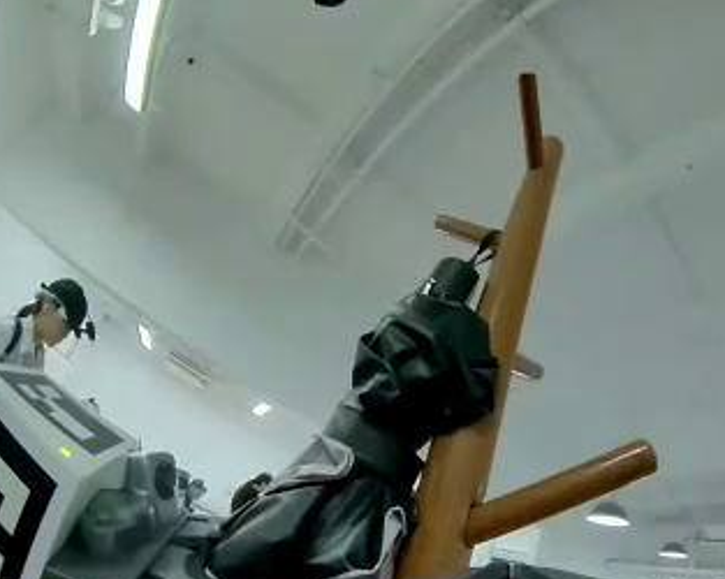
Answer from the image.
**How much extra depth does the rack seen at column 496, row 330 have over the umbrella seen at column 383, row 422?
[1] 0.03 m [2] 0.04 m**
1

**How far does the point at column 601, row 413 lie from the point of view of this shot?
[1] 4.95 m [2] 3.39 m**
2

**Depth reading at the point at column 286, row 216?
[1] 7.15 m [2] 3.57 m**
2

**Please determine how far apart the rack seen at column 496, row 330 and the umbrella seen at column 383, row 422 are.
[1] 0.38 m [2] 0.04 m [3] 0.09 m [4] 0.18 m**
3

**Find the depth of the point at column 492, row 415.
[1] 0.34 m [2] 0.17 m**
2

